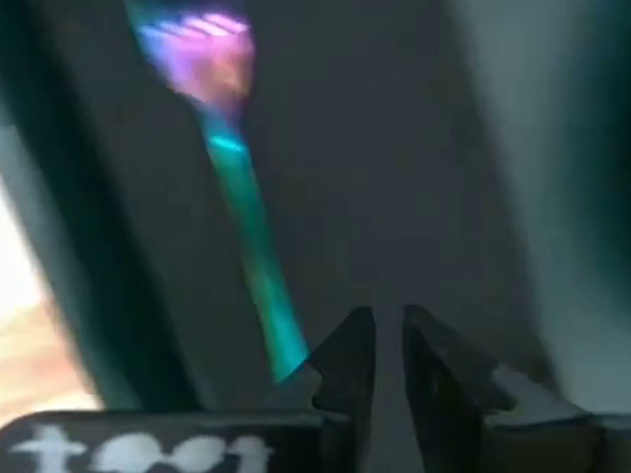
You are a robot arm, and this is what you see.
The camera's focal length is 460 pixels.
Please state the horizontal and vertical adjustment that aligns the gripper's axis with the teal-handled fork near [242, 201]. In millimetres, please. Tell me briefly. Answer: Adjust 47mm to the left and 18mm up.
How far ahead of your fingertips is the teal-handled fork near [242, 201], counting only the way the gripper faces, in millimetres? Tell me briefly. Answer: About 52mm along the axis.
